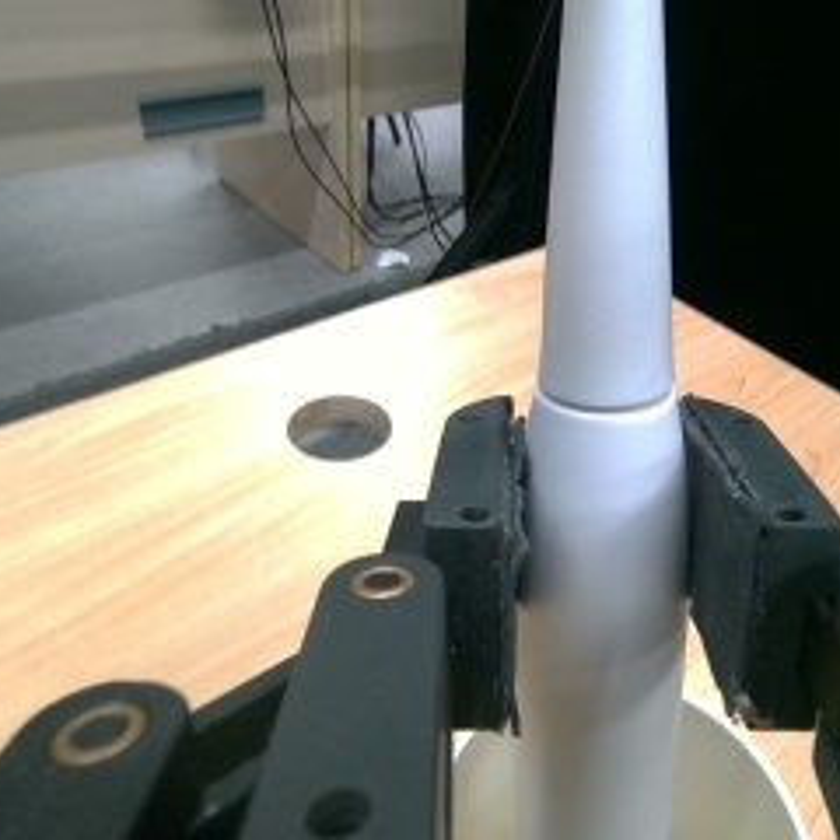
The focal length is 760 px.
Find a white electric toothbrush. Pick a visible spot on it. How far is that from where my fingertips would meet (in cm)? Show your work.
Where the fingertips would meet: at (583, 470), depth ≈ 11.4 cm
White electric toothbrush: at (603, 617), depth ≈ 9.3 cm
Forward = object depth - fingertip depth = 9.3 - 11.4 = -2.1 cm
Right of the fingertips ≈ 0.1 cm
Down from the fingertips ≈ 1.7 cm
Total distance = sqrt(forward^2 + right^2 + down^2) = sqrt((-2.1)^2 + 0.1^2 + 1.7^2) = 2.7 cm
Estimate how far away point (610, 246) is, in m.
0.085
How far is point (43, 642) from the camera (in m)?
0.263
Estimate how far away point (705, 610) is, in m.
0.091
